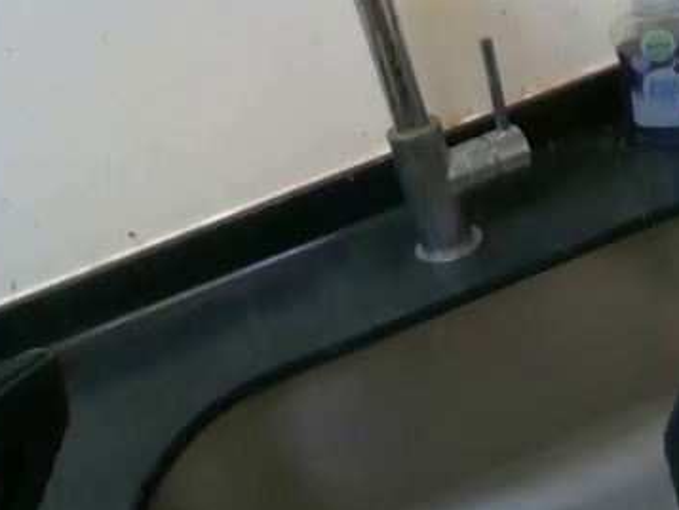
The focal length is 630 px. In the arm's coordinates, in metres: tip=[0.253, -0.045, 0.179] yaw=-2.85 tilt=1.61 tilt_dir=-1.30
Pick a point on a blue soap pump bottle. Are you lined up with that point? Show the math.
Blue soap pump bottle: at (670, 58)
Spot straight below the gripper: below the picture
Gap right in the picture ≈ 0.189 m
Gap up in the picture ≈ 0.385 m
Picture right, in the arm's axes = (cos(yaw), sin(yaw)) = (cos(-2.85), sin(-2.85)) = (-0.958, -0.287)
Picture up, in the arm's axes = (-sin(yaw), cos(yaw)) = (0.287, -0.958)
Move = gap right × picture right + gap up × picture up = 0.189 × (-0.958, -0.287) + 0.385 × (0.287, -0.958) = (-0.071, -0.423) m
Target = tip + move = (0.253, -0.045) + (-0.071, -0.423) = (0.182, -0.468) m
Length of the move = √((-0.071)² + (-0.423)²) = 0.429 m
Lined up (within 0.02 m)? 0.429 ≥ 0.02, so no
